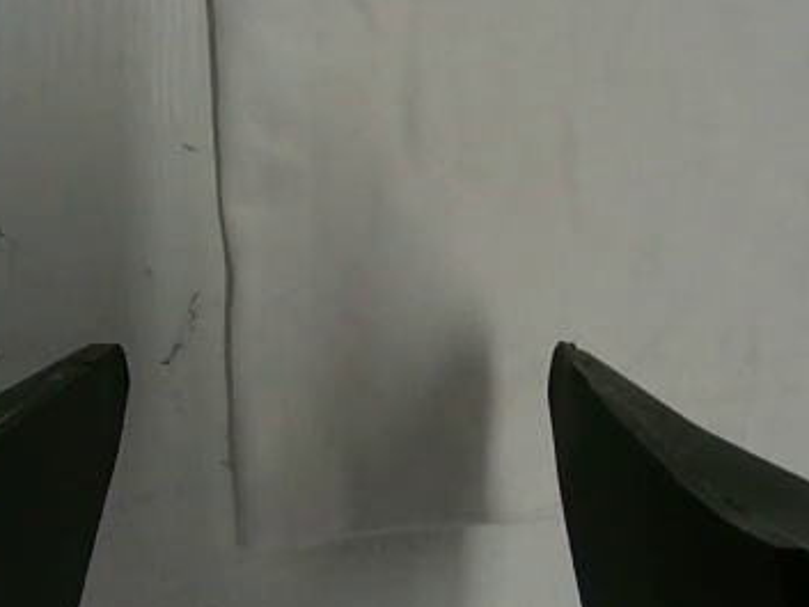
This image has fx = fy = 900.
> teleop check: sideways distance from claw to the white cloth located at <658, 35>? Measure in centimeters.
6.1 cm right.
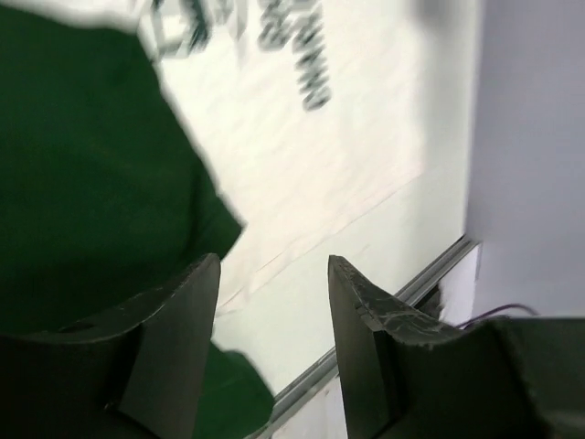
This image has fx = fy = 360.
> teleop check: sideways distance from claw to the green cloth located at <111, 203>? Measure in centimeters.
10.0 cm left.
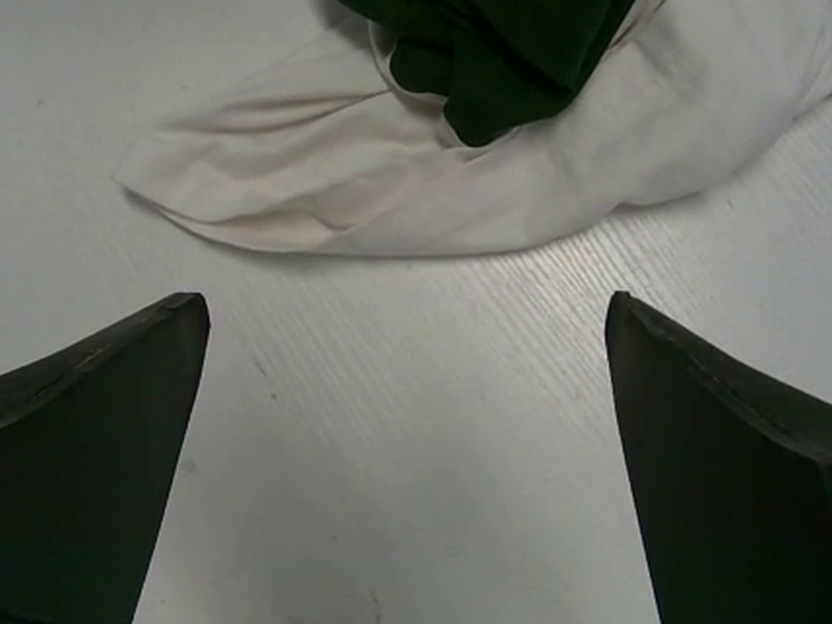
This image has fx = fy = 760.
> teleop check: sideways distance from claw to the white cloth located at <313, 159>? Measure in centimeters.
5.2 cm left.
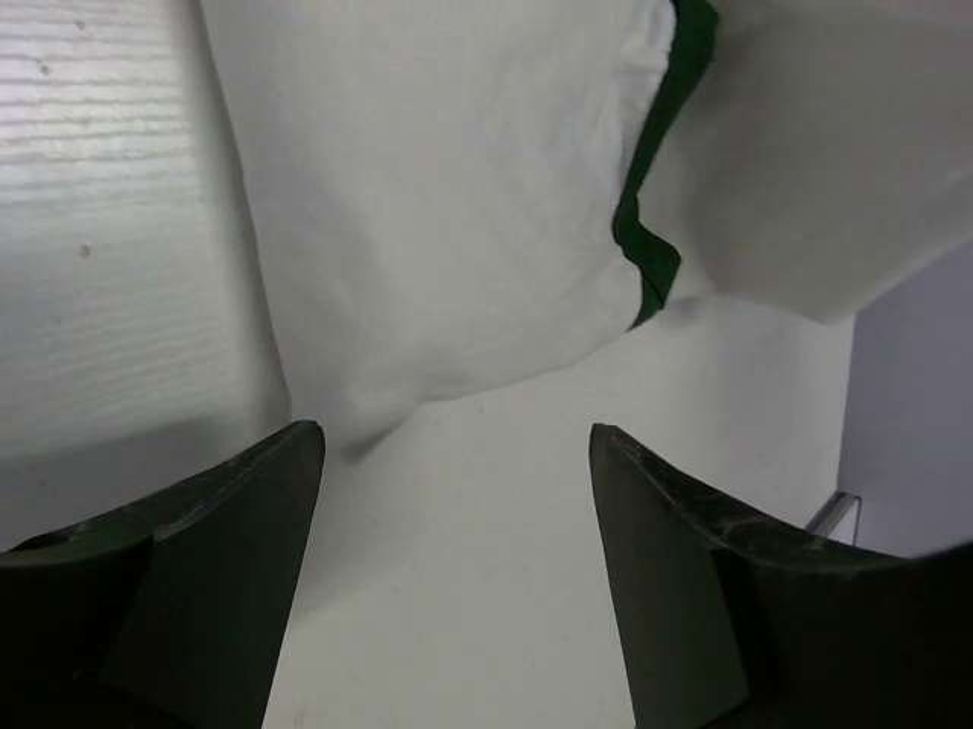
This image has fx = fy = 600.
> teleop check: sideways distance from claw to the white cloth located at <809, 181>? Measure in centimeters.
15.3 cm right.
